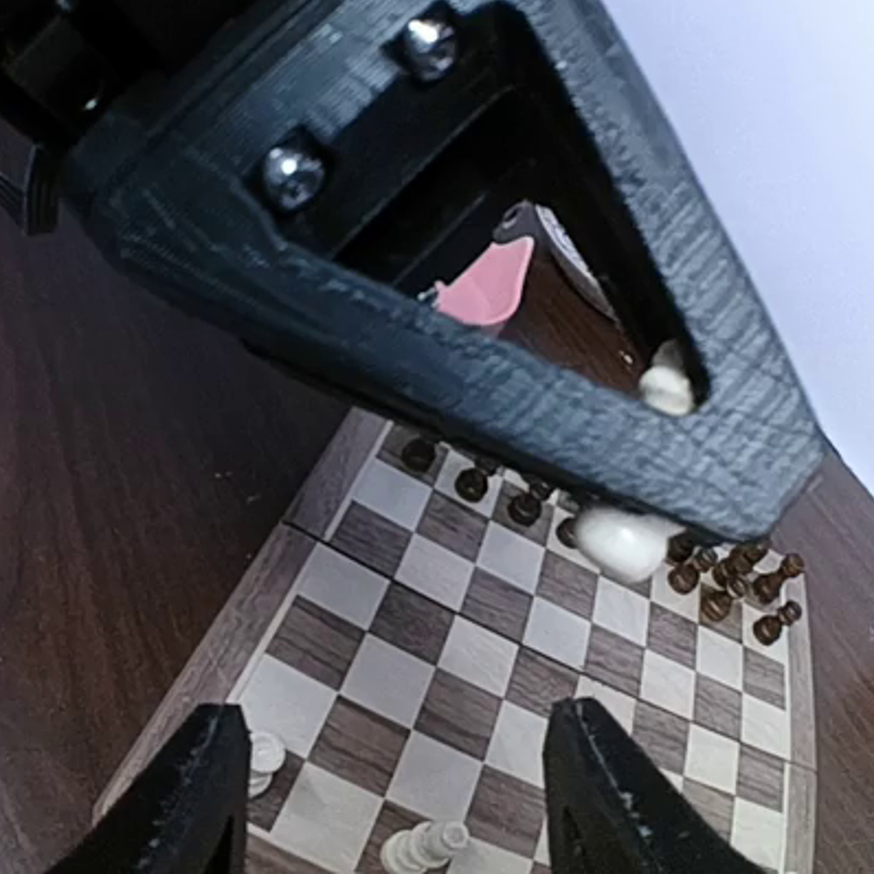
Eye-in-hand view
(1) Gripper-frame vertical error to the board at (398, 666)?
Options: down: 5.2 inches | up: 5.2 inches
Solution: down: 5.2 inches
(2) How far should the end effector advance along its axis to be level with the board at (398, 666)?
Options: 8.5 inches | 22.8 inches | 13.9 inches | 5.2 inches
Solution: 5.2 inches
